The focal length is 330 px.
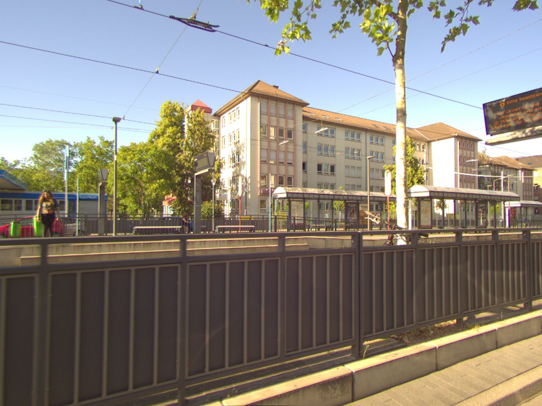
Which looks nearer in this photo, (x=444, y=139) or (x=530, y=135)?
(x=530, y=135)

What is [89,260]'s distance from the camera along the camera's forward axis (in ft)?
32.6

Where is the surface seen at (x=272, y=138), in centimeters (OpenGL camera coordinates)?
(24, 871, -4671)

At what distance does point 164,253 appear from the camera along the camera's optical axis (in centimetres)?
1117

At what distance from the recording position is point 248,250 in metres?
12.7

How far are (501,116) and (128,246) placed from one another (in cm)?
1051

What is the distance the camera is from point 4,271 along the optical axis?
808 cm

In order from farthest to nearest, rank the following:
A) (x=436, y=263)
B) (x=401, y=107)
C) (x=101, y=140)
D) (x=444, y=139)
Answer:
(x=101, y=140) > (x=444, y=139) > (x=401, y=107) > (x=436, y=263)

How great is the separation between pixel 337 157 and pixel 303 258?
171 feet

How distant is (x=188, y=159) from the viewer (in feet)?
152

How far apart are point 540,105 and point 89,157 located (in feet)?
280

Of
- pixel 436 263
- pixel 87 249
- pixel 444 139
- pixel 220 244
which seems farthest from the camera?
pixel 444 139

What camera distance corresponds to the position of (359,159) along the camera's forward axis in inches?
2485

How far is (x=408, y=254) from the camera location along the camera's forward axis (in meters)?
3.03

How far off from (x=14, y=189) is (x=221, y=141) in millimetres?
28353

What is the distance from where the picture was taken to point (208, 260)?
1028 centimetres

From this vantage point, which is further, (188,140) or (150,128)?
(150,128)

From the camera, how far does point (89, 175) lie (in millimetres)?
70857

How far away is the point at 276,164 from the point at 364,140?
990 inches

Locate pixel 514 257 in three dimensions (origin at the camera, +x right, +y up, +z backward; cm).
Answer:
(286, -62, -398)

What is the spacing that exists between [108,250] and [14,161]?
77.7 meters

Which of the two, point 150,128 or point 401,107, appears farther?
point 150,128

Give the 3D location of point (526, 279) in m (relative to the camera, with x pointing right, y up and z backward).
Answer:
(3.16, -0.92, -4.19)
